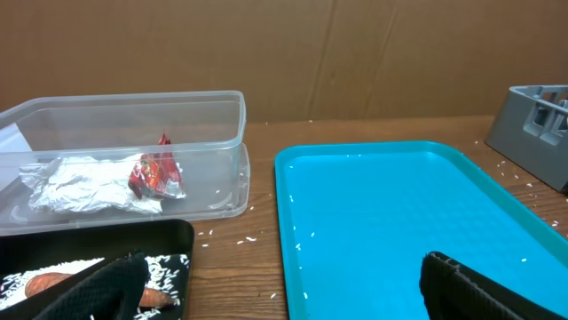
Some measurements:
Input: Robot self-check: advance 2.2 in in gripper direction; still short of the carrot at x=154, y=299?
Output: yes
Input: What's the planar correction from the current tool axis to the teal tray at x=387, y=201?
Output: right: 13.6 cm, then down: 14.5 cm
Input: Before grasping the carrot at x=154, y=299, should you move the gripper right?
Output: no
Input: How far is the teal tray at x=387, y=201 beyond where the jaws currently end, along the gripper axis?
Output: 25.0 cm
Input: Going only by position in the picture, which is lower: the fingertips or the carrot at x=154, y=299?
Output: the carrot at x=154, y=299
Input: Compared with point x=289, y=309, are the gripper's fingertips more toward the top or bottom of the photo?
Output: top
